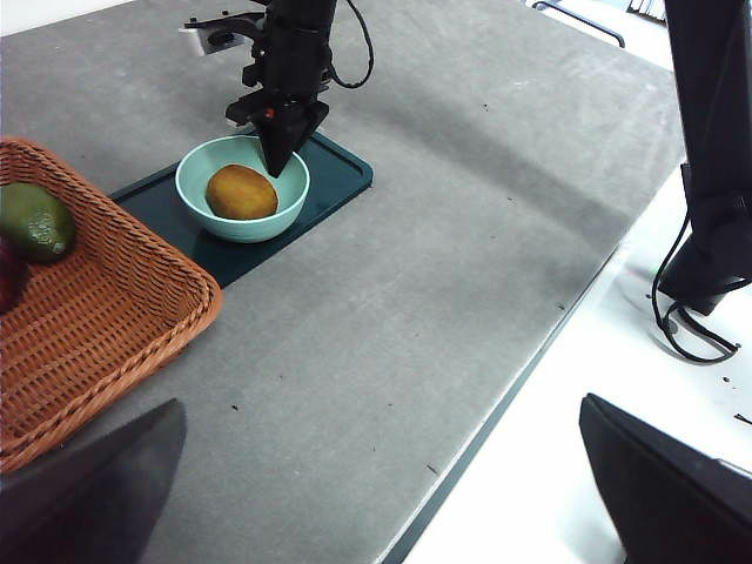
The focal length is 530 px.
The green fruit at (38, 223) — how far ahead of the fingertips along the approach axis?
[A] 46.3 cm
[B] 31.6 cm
[B]
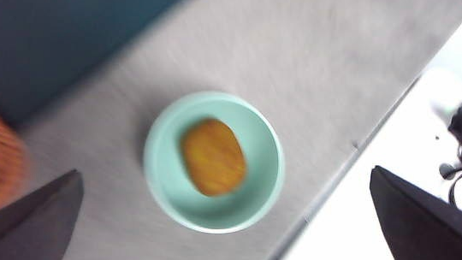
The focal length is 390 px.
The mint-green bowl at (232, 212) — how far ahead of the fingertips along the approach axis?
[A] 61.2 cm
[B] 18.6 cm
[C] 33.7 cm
[B]
